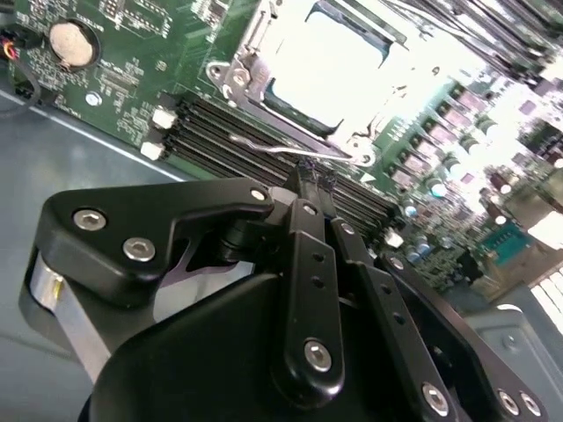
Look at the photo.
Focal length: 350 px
- the spot at pixel (127, 362) or the spot at pixel (335, 34) in front: spot at pixel (127, 362)
- the spot at pixel (98, 214) to the spot at pixel (127, 362) straight line (mm): 34
- distance camera to the spot at pixel (223, 354) (mm): 63
- camera depth of the spot at pixel (98, 214) (mm): 74
- the spot at pixel (344, 320) depth from viewpoint (mm): 86
- farther of the spot at pixel (147, 46) and the spot at pixel (426, 406): spot at pixel (147, 46)
- dist the spot at pixel (147, 46) to the spot at pixel (223, 354) (mm): 162
